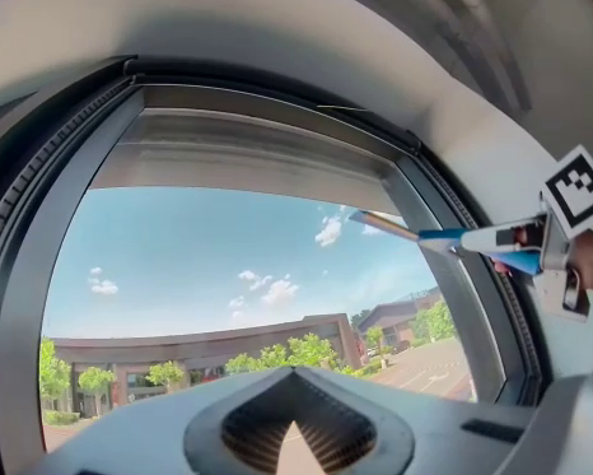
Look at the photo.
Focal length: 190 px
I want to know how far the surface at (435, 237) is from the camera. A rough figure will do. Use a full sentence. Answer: Relative to the camera, the surface at (435, 237) sits at a depth of 25 cm.
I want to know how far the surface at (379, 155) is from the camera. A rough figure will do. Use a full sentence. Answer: Relative to the camera, the surface at (379, 155) sits at a depth of 63 cm.
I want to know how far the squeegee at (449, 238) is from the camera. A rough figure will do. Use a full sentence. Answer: Relative to the camera, the squeegee at (449, 238) sits at a depth of 23 cm.
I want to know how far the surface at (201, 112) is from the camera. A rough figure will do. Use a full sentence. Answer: Relative to the camera, the surface at (201, 112) sits at a depth of 40 cm.
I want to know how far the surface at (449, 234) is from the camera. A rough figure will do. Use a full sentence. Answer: Relative to the camera, the surface at (449, 234) sits at a depth of 23 cm.
